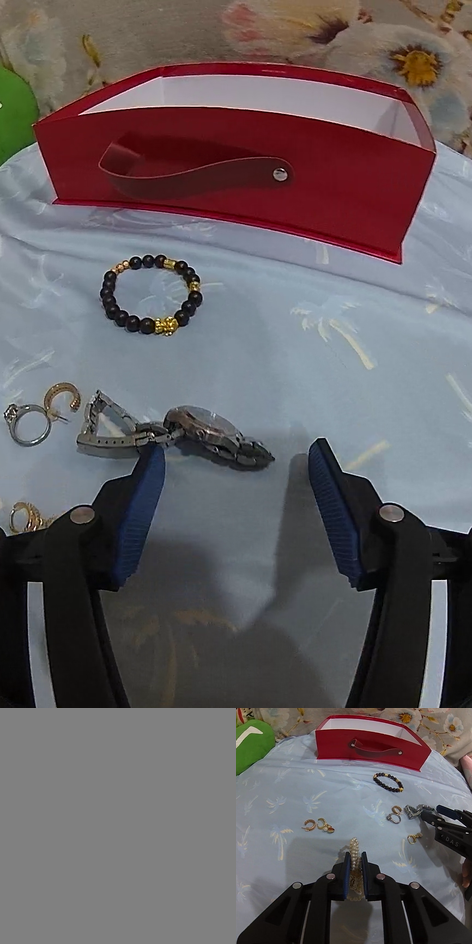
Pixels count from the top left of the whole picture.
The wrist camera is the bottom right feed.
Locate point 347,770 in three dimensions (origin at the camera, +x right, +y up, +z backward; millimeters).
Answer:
(-15, 124, -227)

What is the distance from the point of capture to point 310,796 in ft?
0.59

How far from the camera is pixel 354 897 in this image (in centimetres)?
10.7

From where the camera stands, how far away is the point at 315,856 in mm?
130

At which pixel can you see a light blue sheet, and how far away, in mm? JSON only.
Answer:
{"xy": [319, 795], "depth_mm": 183}

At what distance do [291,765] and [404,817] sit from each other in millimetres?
298

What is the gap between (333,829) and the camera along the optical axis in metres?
0.15

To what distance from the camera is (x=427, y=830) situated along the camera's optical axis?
168mm

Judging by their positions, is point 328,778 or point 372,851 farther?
point 328,778

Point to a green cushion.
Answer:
[241, 748]

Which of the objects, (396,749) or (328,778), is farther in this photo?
(396,749)

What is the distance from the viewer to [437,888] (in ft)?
0.38

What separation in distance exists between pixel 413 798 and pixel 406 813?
0.06 metres

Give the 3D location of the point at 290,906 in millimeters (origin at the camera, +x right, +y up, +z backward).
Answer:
(-35, -44, -42)

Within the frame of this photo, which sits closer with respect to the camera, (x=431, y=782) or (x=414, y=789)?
(x=414, y=789)

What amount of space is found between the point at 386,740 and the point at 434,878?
30.9 cm

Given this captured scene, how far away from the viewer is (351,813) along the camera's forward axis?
0.17 meters

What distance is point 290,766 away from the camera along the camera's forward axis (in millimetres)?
231

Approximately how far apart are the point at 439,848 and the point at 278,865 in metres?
0.25
